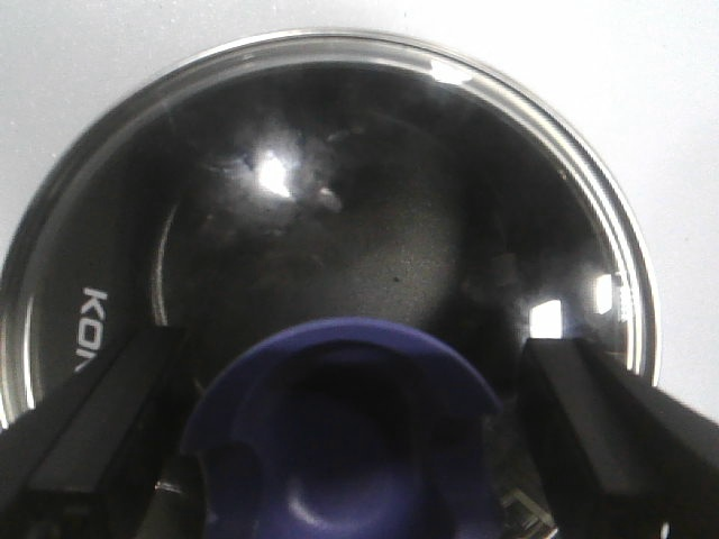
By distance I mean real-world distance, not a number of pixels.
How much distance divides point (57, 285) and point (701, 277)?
0.247 metres

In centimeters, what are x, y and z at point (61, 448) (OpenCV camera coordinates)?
(-4.1, 2.8, 7.5)

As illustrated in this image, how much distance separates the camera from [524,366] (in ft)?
0.345

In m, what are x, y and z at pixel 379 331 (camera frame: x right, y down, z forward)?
(0.003, 0.014, 0.091)

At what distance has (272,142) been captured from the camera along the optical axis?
206 mm

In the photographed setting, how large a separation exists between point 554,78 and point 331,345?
17.3 centimetres

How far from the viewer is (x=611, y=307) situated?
0.157 metres

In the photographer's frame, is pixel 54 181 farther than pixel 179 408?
Yes

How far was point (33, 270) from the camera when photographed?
0.453 feet

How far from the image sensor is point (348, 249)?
220 millimetres

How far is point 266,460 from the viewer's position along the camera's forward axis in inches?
3.72

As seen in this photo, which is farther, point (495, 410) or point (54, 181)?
point (54, 181)

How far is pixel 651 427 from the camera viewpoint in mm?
80

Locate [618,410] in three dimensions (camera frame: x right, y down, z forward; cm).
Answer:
(4.1, 2.6, 8.7)

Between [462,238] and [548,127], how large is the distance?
0.090m

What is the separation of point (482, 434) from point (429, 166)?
0.140 metres

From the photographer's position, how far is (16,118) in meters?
0.209

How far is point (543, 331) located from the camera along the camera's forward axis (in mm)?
199

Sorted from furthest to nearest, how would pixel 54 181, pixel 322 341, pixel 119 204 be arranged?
pixel 119 204 → pixel 54 181 → pixel 322 341

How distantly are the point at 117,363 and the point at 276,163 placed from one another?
0.419 feet

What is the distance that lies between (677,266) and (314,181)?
161mm

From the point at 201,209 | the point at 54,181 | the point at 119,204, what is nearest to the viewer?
the point at 54,181
